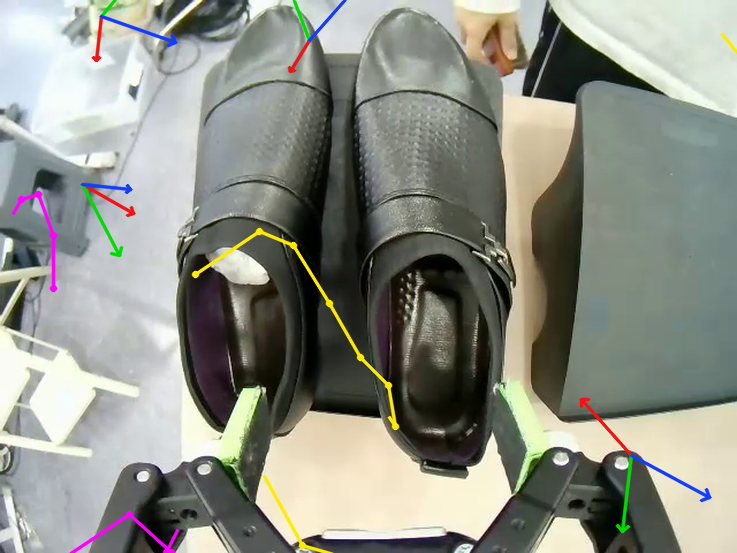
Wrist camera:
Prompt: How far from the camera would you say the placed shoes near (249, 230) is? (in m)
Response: 0.184 meters

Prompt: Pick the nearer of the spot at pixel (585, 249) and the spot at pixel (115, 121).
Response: the spot at pixel (585, 249)

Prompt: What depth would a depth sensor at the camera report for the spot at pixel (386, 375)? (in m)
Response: 0.208 meters

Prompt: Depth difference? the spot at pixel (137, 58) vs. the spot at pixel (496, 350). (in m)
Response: 1.077 meters

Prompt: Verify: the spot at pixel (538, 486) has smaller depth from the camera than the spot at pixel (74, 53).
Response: yes

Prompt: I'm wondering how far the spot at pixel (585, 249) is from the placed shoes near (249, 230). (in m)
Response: 0.221 meters

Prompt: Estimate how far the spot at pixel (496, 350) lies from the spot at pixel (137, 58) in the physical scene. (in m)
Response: 1.696 meters

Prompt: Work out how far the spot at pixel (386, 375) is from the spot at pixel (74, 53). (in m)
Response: 2.027 meters

